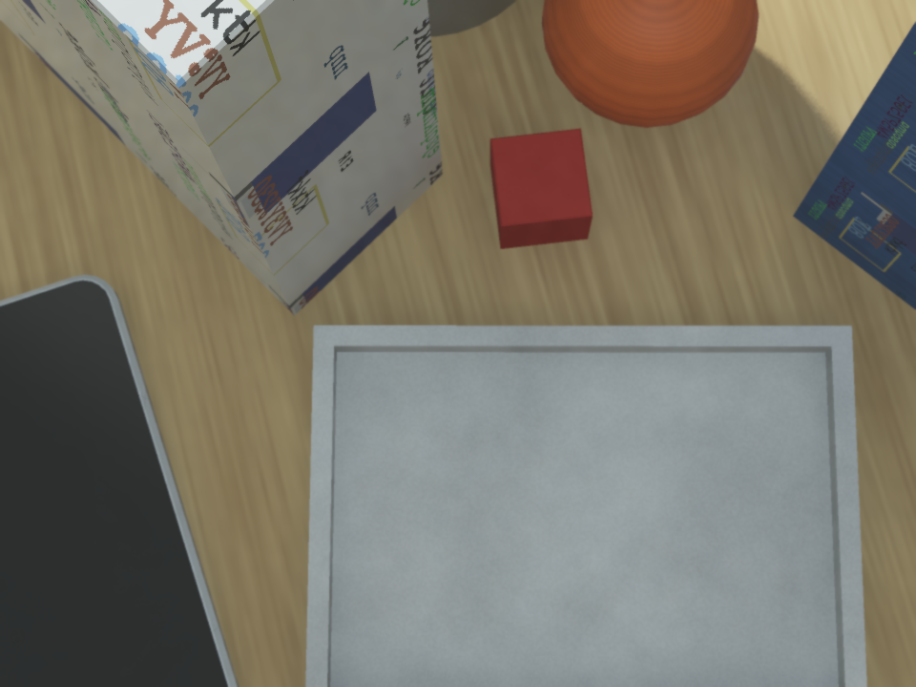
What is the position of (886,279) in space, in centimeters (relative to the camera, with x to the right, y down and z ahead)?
(12.2, -1.8, 48.8)

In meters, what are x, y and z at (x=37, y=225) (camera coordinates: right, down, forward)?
(-0.123, -0.034, 0.503)

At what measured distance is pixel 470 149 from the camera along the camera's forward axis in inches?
19.88

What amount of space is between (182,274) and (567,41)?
13.0 centimetres

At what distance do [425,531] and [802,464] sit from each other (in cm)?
10.8

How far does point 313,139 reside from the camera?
1.277 feet

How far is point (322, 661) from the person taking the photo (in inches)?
18.26

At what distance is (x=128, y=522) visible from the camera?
1.562 ft

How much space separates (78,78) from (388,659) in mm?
178

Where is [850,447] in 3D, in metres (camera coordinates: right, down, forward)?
(0.108, 0.029, 0.473)

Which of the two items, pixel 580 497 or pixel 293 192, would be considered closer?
pixel 293 192

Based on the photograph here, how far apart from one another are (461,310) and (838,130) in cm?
12.3

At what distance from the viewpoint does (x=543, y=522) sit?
47.9 centimetres

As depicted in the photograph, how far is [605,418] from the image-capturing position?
0.48 meters

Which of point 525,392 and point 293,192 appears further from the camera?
point 525,392

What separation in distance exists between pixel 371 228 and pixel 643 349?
8.4 cm

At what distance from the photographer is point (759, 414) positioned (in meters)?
0.48

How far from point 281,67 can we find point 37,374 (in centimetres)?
17.8

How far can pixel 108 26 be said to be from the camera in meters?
0.32

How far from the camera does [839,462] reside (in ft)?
1.55
